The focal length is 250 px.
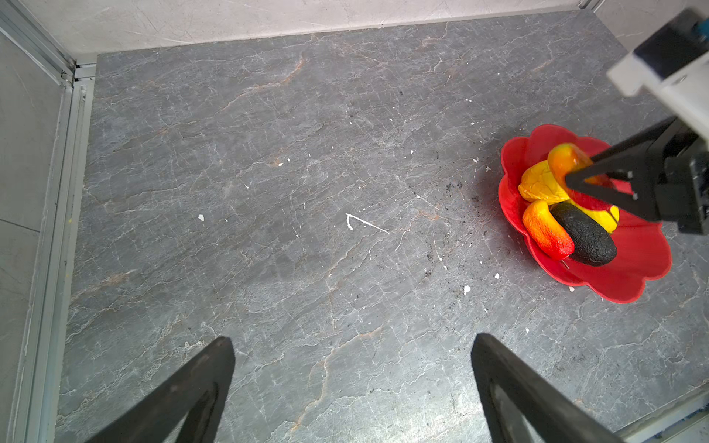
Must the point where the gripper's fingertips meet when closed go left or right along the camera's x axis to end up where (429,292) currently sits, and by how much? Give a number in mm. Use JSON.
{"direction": "right", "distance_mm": 103}

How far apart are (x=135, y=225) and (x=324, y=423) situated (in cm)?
33.2

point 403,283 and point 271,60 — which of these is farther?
point 271,60

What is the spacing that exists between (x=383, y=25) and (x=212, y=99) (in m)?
0.378

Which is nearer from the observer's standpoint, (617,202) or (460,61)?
(617,202)

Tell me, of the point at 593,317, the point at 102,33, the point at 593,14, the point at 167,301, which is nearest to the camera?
the point at 167,301

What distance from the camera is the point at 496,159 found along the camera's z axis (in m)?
0.430

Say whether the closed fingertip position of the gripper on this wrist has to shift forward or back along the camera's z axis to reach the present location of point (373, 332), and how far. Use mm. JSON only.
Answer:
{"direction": "forward", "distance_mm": 218}

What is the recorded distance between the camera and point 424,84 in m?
0.481

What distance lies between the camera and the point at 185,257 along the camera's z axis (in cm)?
32.3

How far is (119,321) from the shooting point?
29.0 centimetres

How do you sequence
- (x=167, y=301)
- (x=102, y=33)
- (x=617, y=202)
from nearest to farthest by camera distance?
(x=617, y=202) < (x=167, y=301) < (x=102, y=33)

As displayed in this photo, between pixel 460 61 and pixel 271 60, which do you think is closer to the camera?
pixel 271 60

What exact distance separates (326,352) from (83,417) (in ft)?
0.830

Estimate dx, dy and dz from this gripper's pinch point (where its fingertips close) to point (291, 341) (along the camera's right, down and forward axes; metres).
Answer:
(-0.075, 0.095, 0.206)

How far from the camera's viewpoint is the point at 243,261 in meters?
0.328

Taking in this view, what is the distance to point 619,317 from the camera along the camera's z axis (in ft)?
1.149

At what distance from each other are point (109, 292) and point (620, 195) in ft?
1.857

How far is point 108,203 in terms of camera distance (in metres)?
0.338

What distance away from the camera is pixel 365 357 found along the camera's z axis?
30.1 centimetres

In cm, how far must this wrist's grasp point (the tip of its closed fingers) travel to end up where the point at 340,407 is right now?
24.4

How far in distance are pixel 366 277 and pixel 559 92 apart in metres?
0.542

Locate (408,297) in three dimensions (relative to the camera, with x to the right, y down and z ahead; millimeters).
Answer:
(72, 107, 332)

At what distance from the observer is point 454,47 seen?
531 millimetres

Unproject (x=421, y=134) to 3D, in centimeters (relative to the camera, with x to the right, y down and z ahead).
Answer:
(11.8, -12.5, 43.4)

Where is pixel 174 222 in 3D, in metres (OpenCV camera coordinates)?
(-0.244, 0.014, 0.338)

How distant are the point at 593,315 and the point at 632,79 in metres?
0.301
